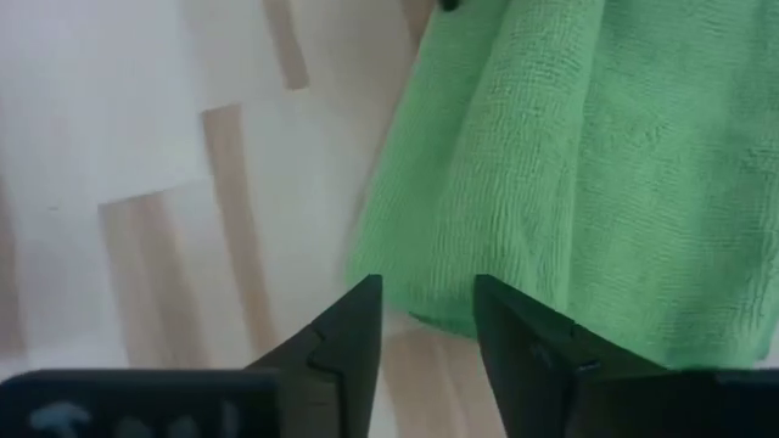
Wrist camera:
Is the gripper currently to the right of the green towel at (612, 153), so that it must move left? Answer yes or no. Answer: no
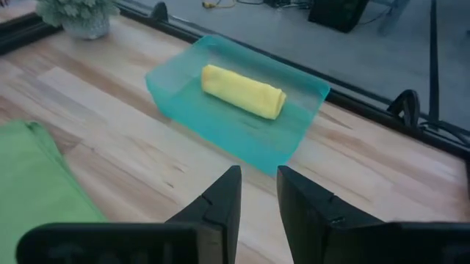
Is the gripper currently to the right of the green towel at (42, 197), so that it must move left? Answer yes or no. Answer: yes
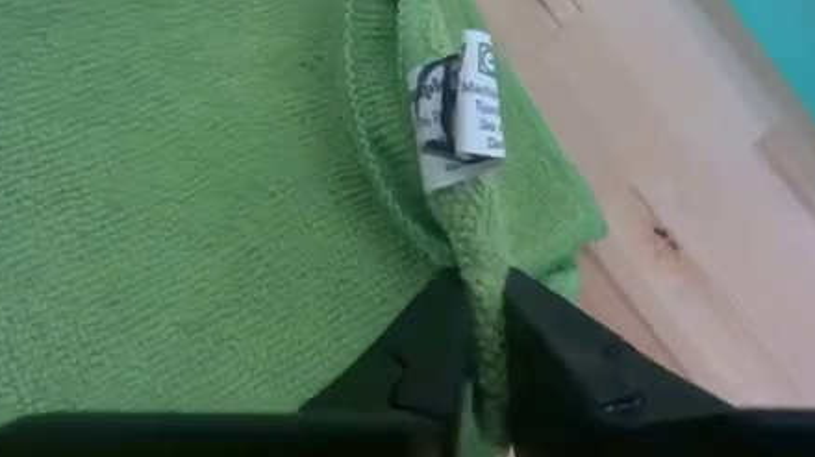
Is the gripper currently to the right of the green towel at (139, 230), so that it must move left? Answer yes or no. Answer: yes
